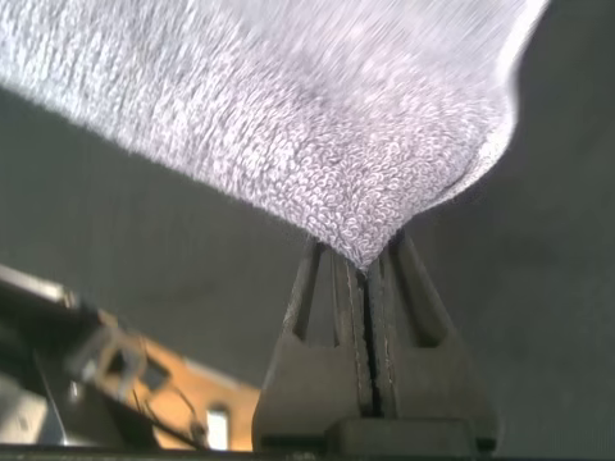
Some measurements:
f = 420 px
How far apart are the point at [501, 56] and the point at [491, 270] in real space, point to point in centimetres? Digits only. 10.7
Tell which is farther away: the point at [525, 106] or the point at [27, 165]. point at [27, 165]
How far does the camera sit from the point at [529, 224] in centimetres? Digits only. 20.7
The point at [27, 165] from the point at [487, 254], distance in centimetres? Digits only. 24.9
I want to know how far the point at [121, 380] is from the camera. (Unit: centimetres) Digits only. 31.0
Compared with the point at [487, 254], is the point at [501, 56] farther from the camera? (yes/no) no
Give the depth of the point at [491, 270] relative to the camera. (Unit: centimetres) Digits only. 22.0
